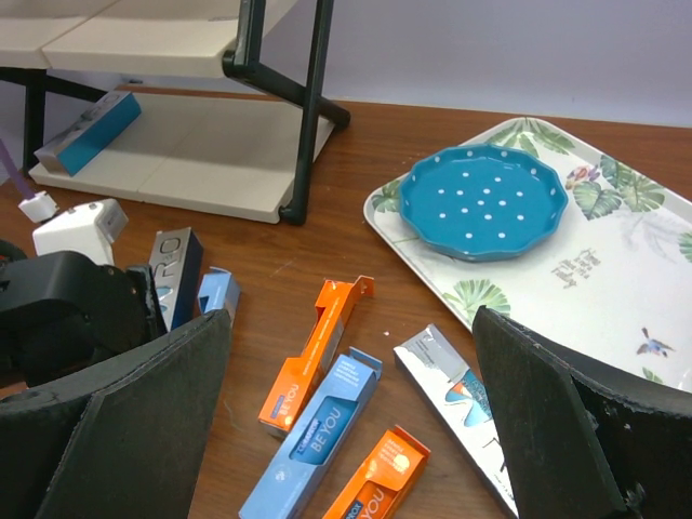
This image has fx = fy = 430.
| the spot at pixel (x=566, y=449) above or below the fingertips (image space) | below |
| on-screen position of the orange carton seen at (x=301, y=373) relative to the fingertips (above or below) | below |
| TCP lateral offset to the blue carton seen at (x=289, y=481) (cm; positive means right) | -5.1 |
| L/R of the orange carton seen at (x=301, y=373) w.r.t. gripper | left |
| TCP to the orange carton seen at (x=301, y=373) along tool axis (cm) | 9.4 |
